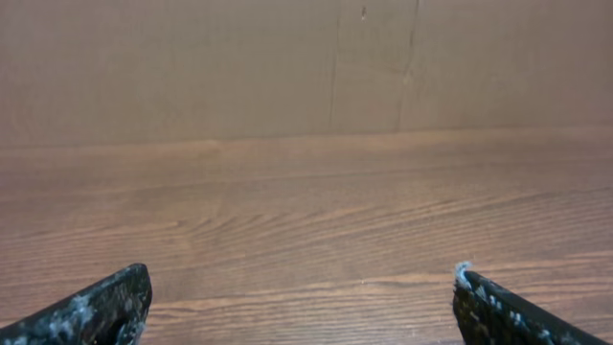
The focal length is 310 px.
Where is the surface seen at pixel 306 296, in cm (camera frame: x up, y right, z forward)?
(-11.7, -0.1, 29.4)

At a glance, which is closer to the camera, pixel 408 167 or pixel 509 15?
pixel 408 167

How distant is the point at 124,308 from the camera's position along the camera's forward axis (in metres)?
0.08

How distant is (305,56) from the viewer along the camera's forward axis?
1.860 feet

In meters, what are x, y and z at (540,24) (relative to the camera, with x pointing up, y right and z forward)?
(0.290, 0.455, 0.600)

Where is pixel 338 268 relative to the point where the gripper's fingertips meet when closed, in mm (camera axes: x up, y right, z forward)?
(-66, 33, 229)

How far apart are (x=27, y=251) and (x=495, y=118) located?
0.83 metres

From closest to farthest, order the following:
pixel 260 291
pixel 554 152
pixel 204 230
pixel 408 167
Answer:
pixel 260 291, pixel 204 230, pixel 408 167, pixel 554 152

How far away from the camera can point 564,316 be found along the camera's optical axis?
280 millimetres

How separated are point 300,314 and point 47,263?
0.28 meters

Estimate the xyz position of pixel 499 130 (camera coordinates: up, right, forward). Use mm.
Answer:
(92, 418, 673)

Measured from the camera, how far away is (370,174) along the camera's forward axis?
1.630 feet

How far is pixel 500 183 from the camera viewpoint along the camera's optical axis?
1.575 feet

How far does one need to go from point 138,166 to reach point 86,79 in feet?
0.60

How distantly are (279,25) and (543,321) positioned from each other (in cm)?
56.1

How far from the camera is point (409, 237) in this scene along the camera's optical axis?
0.37 metres

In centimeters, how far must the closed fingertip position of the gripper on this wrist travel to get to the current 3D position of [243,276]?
23.8

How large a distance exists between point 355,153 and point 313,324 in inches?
13.64

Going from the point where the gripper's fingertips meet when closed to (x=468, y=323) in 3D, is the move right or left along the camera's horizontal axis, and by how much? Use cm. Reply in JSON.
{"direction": "right", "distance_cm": 4.7}

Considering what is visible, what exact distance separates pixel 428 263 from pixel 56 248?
0.41m

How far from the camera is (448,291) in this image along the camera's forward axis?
0.989 ft

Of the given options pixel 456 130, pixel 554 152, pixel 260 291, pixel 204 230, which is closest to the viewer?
pixel 260 291

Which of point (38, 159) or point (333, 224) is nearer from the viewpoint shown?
point (333, 224)

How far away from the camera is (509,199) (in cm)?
44.1

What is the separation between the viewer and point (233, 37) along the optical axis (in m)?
0.54

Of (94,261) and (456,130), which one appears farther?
(456,130)

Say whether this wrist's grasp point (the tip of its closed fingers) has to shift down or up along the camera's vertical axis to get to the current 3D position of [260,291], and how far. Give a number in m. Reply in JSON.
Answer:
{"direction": "down", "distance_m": 0.080}
